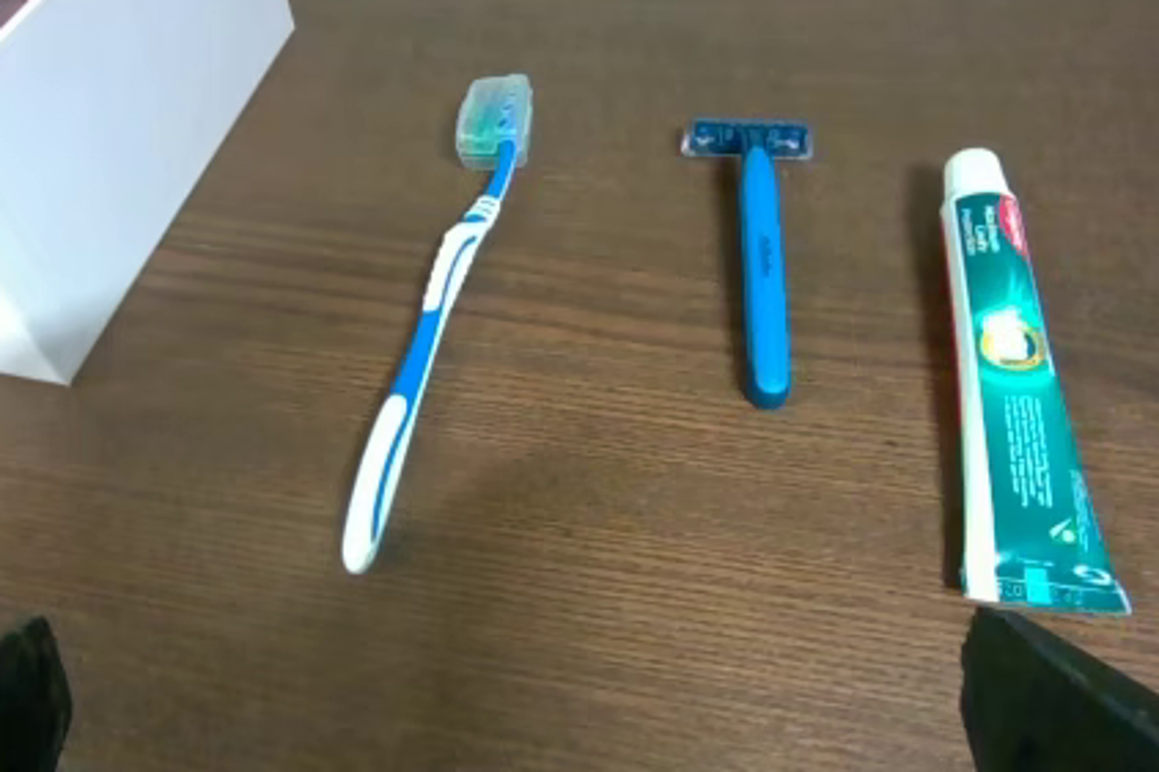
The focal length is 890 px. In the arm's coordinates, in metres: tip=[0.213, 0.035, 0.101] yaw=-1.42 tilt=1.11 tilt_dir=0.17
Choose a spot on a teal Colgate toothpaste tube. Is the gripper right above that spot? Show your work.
Teal Colgate toothpaste tube: at (1034, 545)
Spot straight below the gripper: below the picture
Error right in the picture ≈ 0.123 m
Error up in the picture ≈ 0.061 m
Picture right, in the arm's axes = (cos(yaw), sin(yaw)) = (cos(-1.42), sin(-1.42)) = (0.150, -0.989)
Picture up, in the arm's axes = (-sin(yaw), cos(yaw)) = (0.989, 0.150)
Move = error right × picture right + error up × picture up = 0.123 × (0.150, -0.989) + 0.061 × (0.989, 0.150) = (0.079, -0.112) m
New position = tip + move = (0.213, 0.035) + (0.079, -0.112) = (0.292, -0.077) m
Length of the move = √(0.079² + (-0.112)²) = 0.137 m
Lined up (within 0.02 m)? 0.137 ≥ 0.02, so no
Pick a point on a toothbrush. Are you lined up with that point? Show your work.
Toothbrush: at (495, 105)
Spot straight below the gripper: below the picture
Error right in the picture ≈ -0.005 m
Error up in the picture ≈ 0.236 m
Picture right, in the arm's axes = (cos(yaw), sin(yaw)) = (cos(-1.42), sin(-1.42)) = (0.150, -0.989)
Picture up, in the arm's axes = (-sin(yaw), cos(yaw)) = (0.989, 0.150)
Move = error right × picture right + error up × picture up = -0.005 × (0.150, -0.989) + 0.236 × (0.989, 0.150) = (0.233, 0.040) m
New position = tip + move = (0.213, 0.035) + (0.233, 0.040) = (0.446, 0.075) m
Length of the move = √(0.233² + 0.040²) = 0.236 m
Lined up (within 0.02 m)? 0.236 ≥ 0.02, so no
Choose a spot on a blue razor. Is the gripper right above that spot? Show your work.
Blue razor: at (764, 141)
Spot straight below the gripper: below the picture
Error right in the picture ≈ 0.088 m
Error up in the picture ≈ 0.214 m
Picture right, in the arm's axes = (cos(yaw), sin(yaw)) = (cos(-1.42), sin(-1.42)) = (0.150, -0.989)
Picture up, in the arm's axes = (-sin(yaw), cos(yaw)) = (0.989, 0.150)
Move = error right × picture right + error up × picture up = 0.088 × (0.150, -0.989) + 0.214 × (0.989, 0.150) = (0.225, -0.055) m
New position = tip + move = (0.213, 0.035) + (0.225, -0.055) = (0.438, -0.020) m
Length of the move = √(0.225² + (-0.055)²) = 0.232 m
Lined up (within 0.02 m)? 0.232 ≥ 0.02, so no
